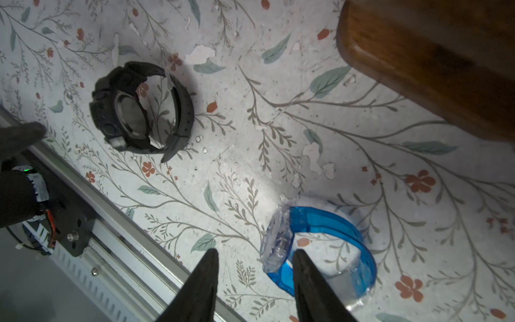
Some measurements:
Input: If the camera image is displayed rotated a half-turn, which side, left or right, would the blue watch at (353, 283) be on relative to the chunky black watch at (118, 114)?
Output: left
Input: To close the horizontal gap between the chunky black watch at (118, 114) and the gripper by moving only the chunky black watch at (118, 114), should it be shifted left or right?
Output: right
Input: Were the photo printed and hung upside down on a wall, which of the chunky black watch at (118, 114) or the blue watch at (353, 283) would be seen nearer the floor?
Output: the chunky black watch
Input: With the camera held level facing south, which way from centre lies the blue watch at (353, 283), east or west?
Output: west
